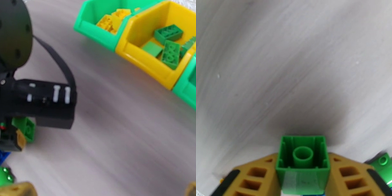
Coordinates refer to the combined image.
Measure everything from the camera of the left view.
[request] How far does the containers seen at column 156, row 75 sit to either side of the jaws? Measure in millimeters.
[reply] Approximately 66 millimeters right.
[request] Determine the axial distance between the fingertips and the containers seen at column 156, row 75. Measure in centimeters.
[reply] Still 20.5 centimeters.
